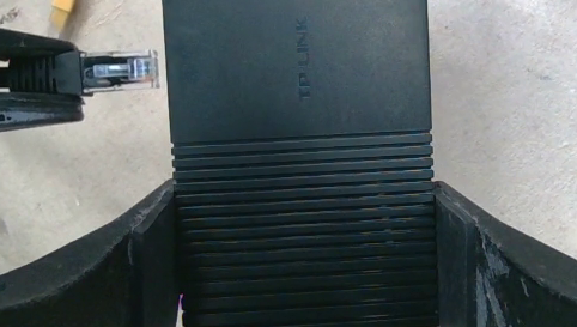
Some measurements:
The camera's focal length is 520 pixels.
Prompt: Tell me the depth offset from point (218, 228) to point (475, 117). I need it in cm. Round it. Tell me briefly.
Response: My estimate is 7 centimetres.

Prompt: Would you say point (157, 284) is behind point (32, 216), depth-wise, from the camera's view?
Response: No

Prompt: How far is point (469, 315) from where the picture was taken in cm? Round it. Tell me briefly.
Response: About 11 centimetres.

Prompt: What's the distance from my viewpoint to point (133, 304) in cm? Round it. Tell me briefly.
Response: Point (133, 304) sits about 11 centimetres away.

